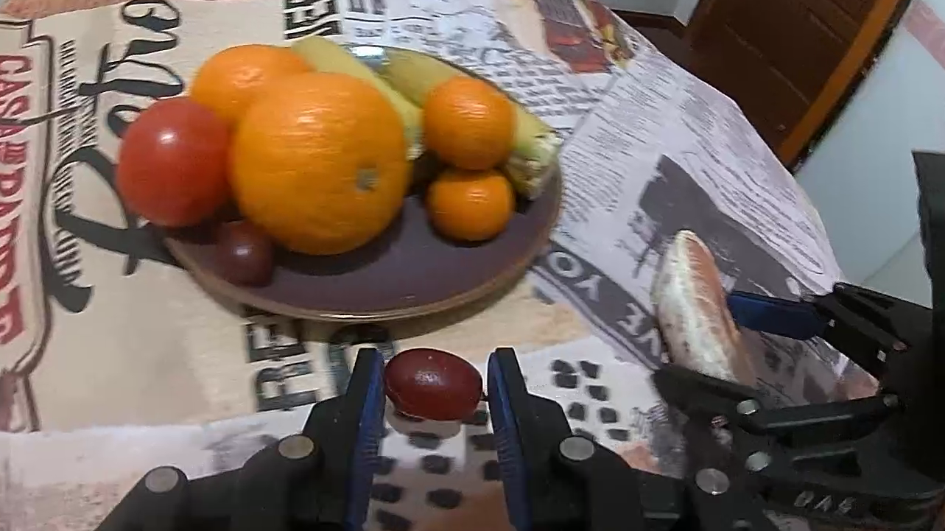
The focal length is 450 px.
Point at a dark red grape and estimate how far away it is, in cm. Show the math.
Pixel: (435, 384)
Endpoints: (430, 420), (436, 349)
Size in the image = sqrt((436 - 430)^2 + (420 - 349)^2) = 71 px
Actual size ≈ 2.1 cm
Distance = focal length * actual size / size in the image = 450 * 2.1 / 71 = 13.3 cm
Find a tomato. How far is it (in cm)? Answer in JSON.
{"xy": [174, 160], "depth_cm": 13.1}
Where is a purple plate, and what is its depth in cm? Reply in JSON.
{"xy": [402, 289], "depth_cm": 16.4}
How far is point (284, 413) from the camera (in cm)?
14.2
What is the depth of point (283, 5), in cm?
30.9
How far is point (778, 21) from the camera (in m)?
1.295
